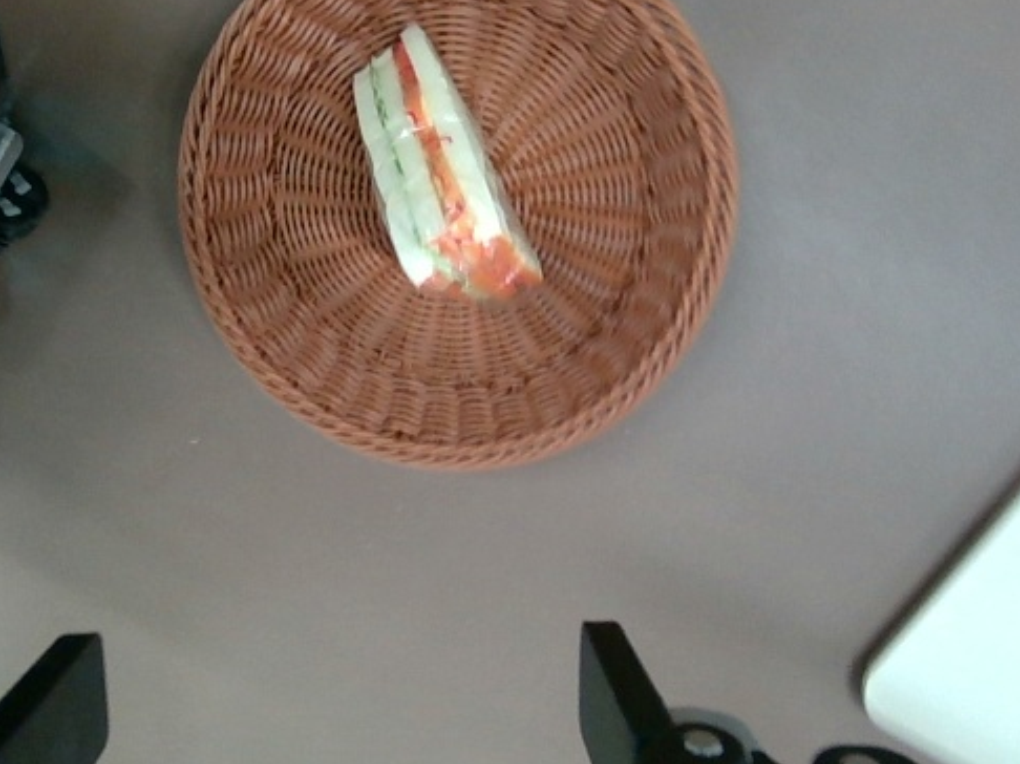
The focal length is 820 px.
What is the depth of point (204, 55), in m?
0.466
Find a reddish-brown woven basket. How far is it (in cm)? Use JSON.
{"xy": [622, 219], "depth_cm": 46.6}
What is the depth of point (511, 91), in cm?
44.7
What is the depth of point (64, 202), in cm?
49.2
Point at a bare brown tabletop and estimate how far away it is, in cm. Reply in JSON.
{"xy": [920, 156], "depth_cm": 46.0}
